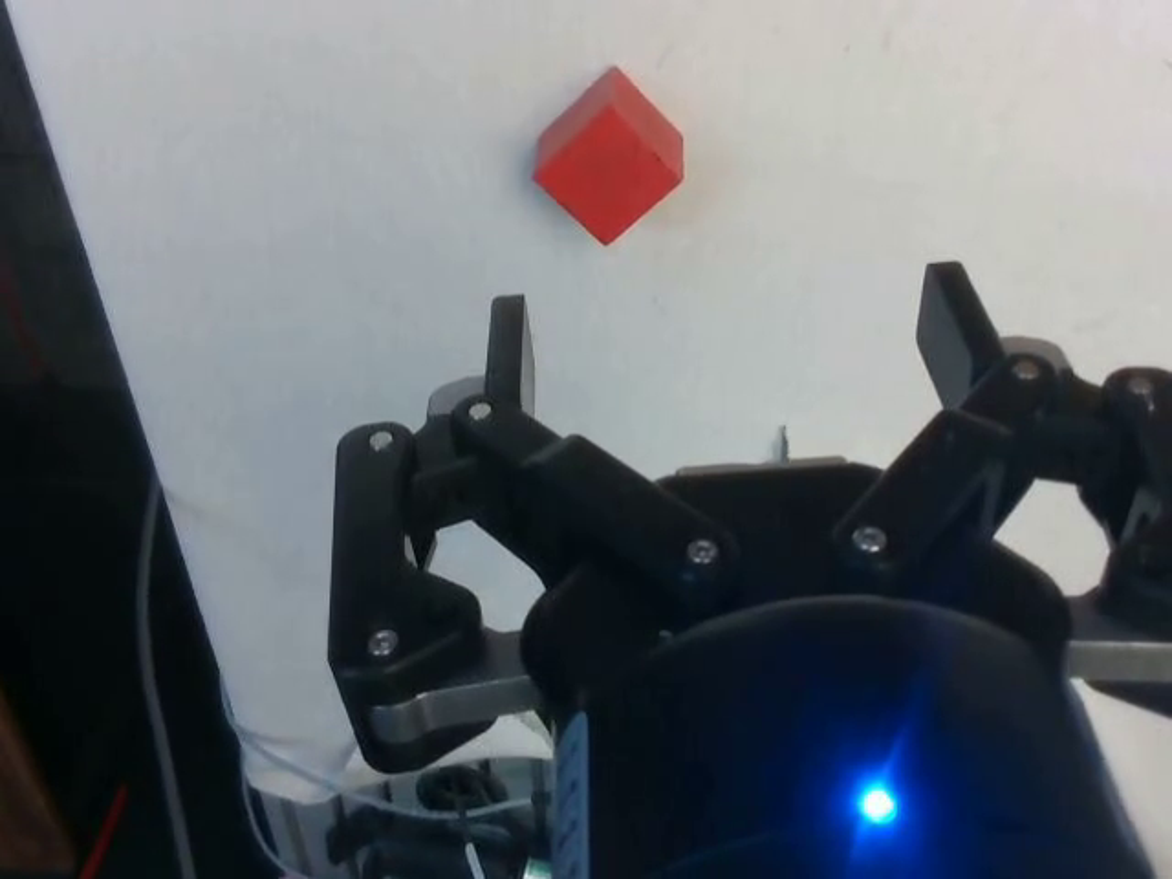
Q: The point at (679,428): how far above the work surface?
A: ~0.0 centimetres.
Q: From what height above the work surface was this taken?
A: ~52.3 centimetres.
